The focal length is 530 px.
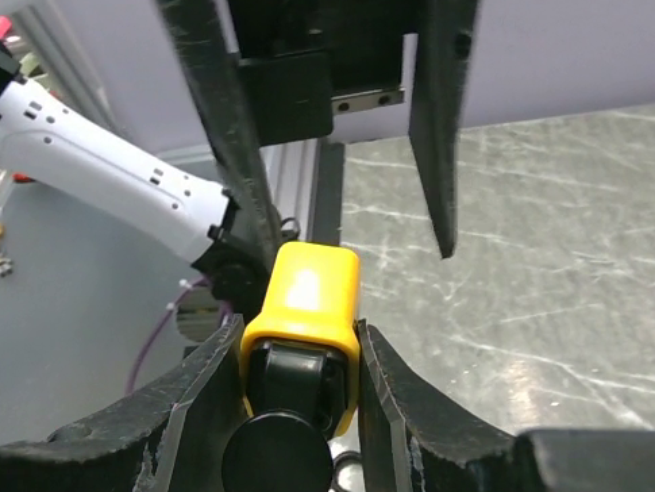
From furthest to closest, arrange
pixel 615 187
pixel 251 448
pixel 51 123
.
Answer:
1. pixel 615 187
2. pixel 51 123
3. pixel 251 448

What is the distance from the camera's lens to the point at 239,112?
0.206 m

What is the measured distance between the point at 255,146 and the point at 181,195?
26.6 cm

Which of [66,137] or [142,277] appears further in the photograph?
[142,277]

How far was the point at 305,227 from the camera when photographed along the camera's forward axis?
0.660m

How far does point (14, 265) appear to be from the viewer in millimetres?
730

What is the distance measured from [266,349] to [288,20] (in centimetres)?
15.5

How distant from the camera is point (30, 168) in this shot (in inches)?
16.67

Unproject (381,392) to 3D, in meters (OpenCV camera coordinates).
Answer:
(0.010, 0.026, 0.094)

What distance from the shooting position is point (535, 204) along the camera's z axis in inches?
23.91

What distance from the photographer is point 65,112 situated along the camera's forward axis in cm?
42.9

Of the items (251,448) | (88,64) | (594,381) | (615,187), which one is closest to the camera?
(251,448)

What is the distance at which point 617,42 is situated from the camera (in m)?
0.644

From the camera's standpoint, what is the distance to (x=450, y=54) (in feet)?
0.660

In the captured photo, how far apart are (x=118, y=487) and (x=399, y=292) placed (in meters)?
0.529

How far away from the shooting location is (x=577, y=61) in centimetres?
66.5

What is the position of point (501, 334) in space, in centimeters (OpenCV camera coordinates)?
(17.0, 8.7, 51.8)

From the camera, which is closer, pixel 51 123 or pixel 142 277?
pixel 51 123

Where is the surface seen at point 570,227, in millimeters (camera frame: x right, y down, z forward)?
(263, -19, 578)

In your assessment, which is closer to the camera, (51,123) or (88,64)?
(51,123)

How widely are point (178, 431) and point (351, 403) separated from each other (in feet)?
0.187

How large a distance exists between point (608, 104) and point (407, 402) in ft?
2.439

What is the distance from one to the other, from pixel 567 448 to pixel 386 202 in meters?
0.633
